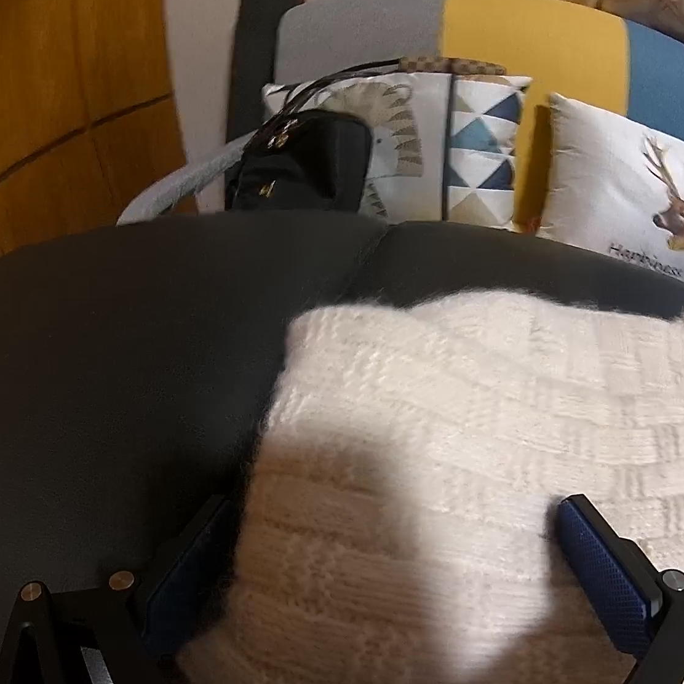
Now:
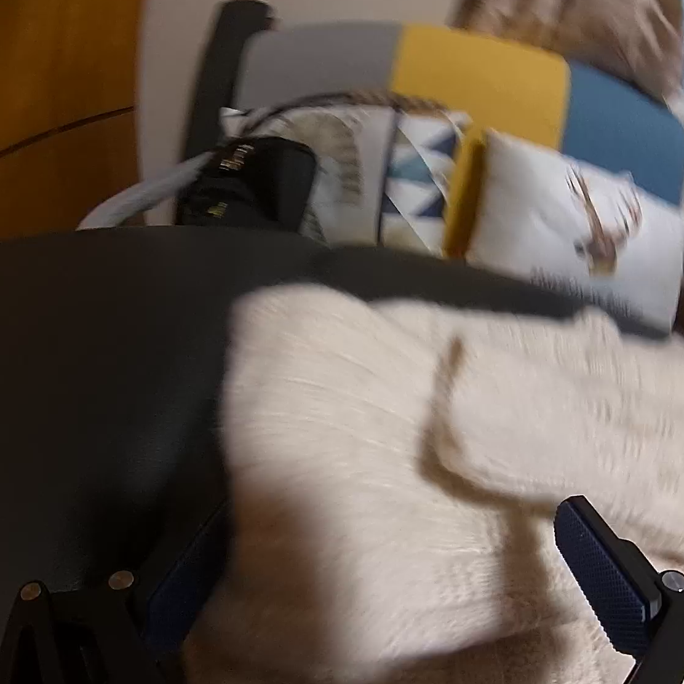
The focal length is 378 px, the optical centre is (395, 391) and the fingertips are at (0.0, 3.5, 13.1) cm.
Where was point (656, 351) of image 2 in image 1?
out of view
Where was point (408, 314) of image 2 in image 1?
[489, 317]
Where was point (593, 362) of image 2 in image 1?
out of view
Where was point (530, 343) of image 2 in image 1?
[643, 351]
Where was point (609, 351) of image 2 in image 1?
out of view
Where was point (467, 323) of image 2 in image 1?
[562, 325]
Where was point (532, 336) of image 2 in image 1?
[644, 342]
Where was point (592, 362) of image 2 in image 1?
out of view
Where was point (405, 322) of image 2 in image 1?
[484, 330]
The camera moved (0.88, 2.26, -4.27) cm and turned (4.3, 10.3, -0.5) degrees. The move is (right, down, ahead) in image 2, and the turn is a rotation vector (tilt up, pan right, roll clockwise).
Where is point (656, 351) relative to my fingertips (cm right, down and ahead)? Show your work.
In image 1: out of view, so can't triangulate
Estimated depth: about 24.1 cm
Right of the camera: about 20.3 cm
Down from the camera: about -3.1 cm
Offset = (right, down, depth) - fingertips = (20.3, -3.1, 24.1) - (0.0, 3.5, 13.1) = (20.3, -6.6, 11.0) cm
Between the fingers? no
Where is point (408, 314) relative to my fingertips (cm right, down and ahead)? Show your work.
In image 1: (489, 317)
Lens distortion: small
Without the rotation = (489, 317) rotated by (-4.3, -10.3, 0.5) degrees = (419, 348)
Parallax in y = 348 - 314 = 34 px
Pixels from centre = 348 - 391 = -43 px
Depth = (focal length * move down - pixels from centre * move ahead) / parallax = (378 * 2.26 - (-43) * (-4.27)) / 34 = (854.28 - 183.61) / 34 = 670.67 / 34 = 19.7 cm
Right of the camera = (x - centre x) * depth / focal length = (408 - 395) * 19.7 / 378 = 0.7 cm
Down from the camera = (y - centre y) * depth / focal length = (314 - 391) * 19.7 / 378 = -4.0 cm
Offset = (right, down, depth) - fingertips = (0.7, -4.0, 19.7) - (0.0, 3.5, 13.1) = (0.7, -7.5, 6.6) cm
Between the fingers? no
